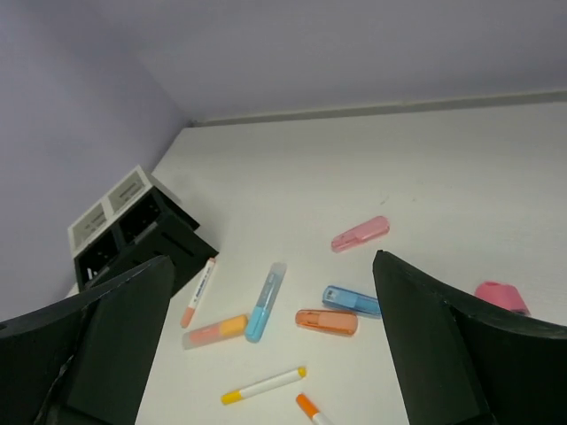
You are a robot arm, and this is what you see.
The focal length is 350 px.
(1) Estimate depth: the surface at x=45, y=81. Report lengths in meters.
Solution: The camera is 0.726 meters from the surface at x=45, y=81.
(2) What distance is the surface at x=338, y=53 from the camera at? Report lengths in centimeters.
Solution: Around 61.8 centimeters.
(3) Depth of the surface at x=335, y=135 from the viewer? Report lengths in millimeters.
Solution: That's 664 millimeters.
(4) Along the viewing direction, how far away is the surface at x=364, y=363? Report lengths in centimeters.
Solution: I'd estimate 40.4 centimeters.
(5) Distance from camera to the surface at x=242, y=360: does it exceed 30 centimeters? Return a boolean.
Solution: true
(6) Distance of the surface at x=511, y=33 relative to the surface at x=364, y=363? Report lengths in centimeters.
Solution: Around 47.6 centimeters, point to point.
